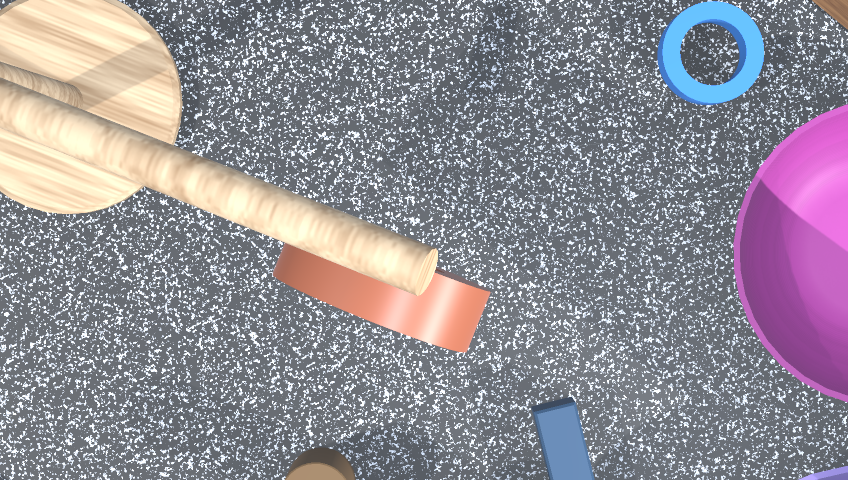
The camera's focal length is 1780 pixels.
Need the camera-distance difference: the point at (846, 0) minus the point at (85, 108). (in m) Format: JSON
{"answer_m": 0.888}
Need the camera-distance difference: the point at (810, 121) minus the point at (184, 165). (in m) Format: JSON
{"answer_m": 0.355}
Estimate depth: the point at (821, 291). (in m) Format: JSON
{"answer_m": 0.875}
For this image, determine the depth of the point at (259, 17). (in m) Format: JSON
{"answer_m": 0.876}
What is the distance between the camera and the point at (211, 459)? (in m) Format: JSON
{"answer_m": 0.881}
Now find how far the point at (821, 291) is from the point at (184, 165). (in m) Format: JSON
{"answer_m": 0.470}
